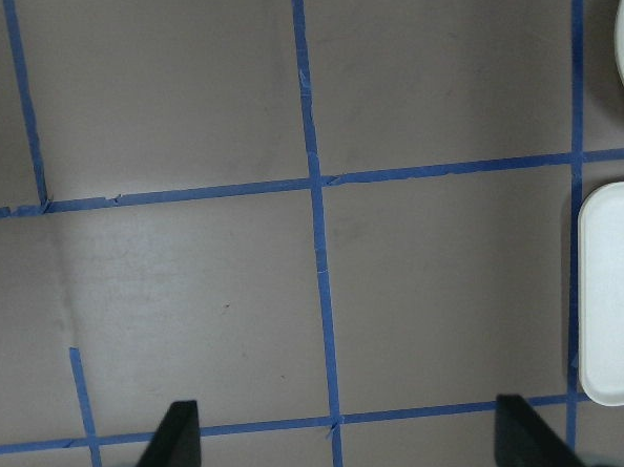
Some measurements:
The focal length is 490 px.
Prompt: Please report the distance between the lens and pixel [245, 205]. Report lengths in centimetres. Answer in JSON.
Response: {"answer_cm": 44.7}

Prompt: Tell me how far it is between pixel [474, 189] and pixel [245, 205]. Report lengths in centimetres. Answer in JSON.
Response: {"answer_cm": 21.0}

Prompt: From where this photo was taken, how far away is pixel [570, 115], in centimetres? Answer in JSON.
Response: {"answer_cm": 43.8}

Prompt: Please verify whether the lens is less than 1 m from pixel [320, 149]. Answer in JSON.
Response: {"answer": true}

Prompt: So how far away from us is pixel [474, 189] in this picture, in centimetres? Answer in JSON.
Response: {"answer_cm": 44.9}

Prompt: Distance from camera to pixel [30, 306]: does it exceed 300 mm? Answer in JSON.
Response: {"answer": true}

